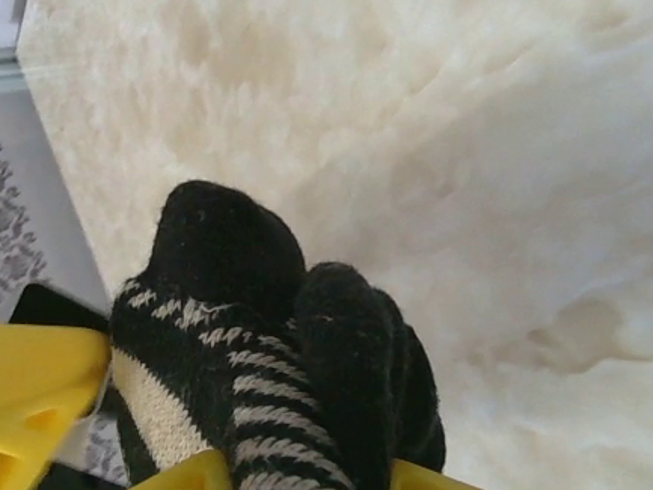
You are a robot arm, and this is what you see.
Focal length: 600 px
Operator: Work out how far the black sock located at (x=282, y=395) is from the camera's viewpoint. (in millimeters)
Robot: 83 mm
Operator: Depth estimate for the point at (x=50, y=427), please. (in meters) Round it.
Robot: 0.11 m
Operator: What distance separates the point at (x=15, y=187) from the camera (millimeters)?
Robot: 687 mm
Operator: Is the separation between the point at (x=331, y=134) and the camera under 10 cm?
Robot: no
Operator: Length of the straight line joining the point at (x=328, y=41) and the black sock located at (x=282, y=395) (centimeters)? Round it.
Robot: 23 cm
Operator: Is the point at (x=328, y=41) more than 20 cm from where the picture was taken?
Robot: yes
